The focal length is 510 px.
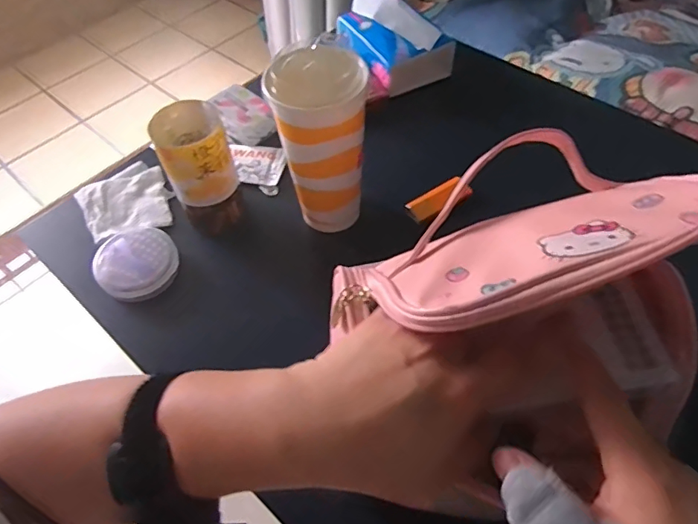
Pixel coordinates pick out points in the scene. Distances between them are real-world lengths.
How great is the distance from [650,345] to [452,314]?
0.459 ft

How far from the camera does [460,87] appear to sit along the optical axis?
0.686 metres

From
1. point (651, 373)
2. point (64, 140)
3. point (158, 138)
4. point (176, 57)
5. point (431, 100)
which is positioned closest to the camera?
point (651, 373)

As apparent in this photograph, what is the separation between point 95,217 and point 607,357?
0.504 meters

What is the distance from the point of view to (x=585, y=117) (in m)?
0.713

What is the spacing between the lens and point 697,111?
1.056 meters

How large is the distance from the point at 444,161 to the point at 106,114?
4.943ft

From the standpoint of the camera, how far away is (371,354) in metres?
0.266

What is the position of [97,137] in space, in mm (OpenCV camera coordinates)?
(-891, -441, 1818)

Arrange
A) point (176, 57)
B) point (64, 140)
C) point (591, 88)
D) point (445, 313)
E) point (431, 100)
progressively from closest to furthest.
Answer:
point (445, 313) → point (431, 100) → point (591, 88) → point (64, 140) → point (176, 57)

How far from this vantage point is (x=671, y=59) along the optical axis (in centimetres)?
113.3

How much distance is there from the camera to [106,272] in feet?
1.656

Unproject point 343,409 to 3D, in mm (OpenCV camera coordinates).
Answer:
(-3, 72, 249)

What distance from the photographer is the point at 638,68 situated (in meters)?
1.101

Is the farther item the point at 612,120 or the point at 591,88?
the point at 591,88

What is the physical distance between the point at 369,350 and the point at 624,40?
125.2 centimetres

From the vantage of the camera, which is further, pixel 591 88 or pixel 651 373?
pixel 591 88

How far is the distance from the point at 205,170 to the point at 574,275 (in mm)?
352

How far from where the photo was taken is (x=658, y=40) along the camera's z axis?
3.999 ft

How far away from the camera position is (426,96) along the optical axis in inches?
26.74

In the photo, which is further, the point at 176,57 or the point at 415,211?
the point at 176,57

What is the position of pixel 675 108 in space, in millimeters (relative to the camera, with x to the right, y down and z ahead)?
(663, -312, 1044)

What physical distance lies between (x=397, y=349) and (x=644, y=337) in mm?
148
